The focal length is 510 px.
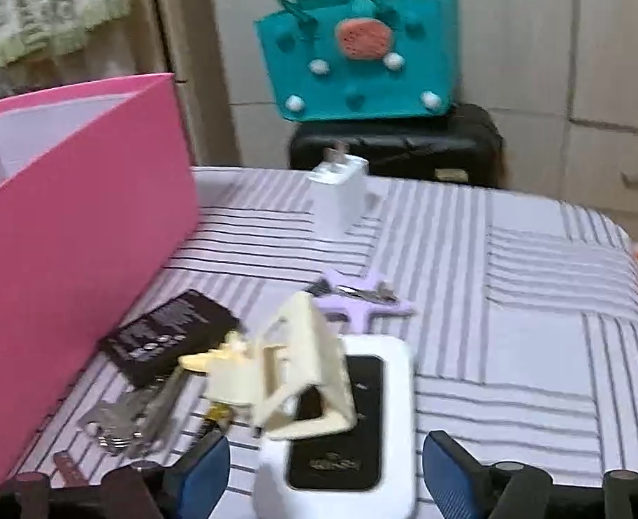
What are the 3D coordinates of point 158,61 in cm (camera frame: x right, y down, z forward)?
(-41.7, -53.0, 125.6)

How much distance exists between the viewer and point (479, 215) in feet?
1.146

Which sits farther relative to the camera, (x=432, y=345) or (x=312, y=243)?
(x=312, y=243)

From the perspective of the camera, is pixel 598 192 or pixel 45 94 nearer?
pixel 45 94

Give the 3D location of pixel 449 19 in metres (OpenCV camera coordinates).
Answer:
(0.219, -0.416, 0.806)

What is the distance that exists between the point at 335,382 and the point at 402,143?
0.695 metres

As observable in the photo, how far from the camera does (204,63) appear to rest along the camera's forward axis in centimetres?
125.0

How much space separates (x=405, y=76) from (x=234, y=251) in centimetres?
59.6

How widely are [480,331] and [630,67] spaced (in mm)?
861

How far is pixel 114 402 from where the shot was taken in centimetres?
23.4

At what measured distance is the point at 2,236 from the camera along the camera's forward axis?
0.198m

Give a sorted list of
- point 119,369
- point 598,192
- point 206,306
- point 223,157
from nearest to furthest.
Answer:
point 119,369 < point 206,306 < point 598,192 < point 223,157

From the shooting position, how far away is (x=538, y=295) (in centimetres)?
27.8

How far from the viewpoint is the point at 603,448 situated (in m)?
0.189

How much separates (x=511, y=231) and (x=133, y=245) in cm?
24.1

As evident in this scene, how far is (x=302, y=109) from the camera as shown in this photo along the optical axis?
0.898 metres

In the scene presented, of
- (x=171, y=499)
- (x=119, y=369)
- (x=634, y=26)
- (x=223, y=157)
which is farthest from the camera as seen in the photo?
(x=223, y=157)

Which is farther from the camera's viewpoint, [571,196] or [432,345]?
[571,196]

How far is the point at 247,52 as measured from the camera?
41.24 inches

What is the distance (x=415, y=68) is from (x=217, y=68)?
53.5 cm

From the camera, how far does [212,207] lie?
0.389 metres

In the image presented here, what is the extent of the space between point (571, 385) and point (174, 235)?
0.257 metres

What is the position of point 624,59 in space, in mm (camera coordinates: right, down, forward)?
(569, -398, 812)
